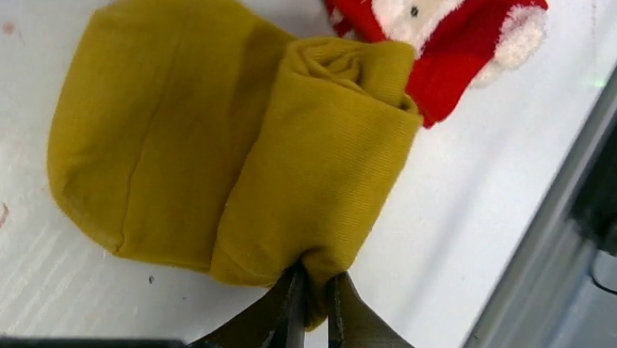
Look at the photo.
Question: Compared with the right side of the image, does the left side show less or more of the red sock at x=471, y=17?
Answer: Less

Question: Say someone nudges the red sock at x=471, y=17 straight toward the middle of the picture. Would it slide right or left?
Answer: Left

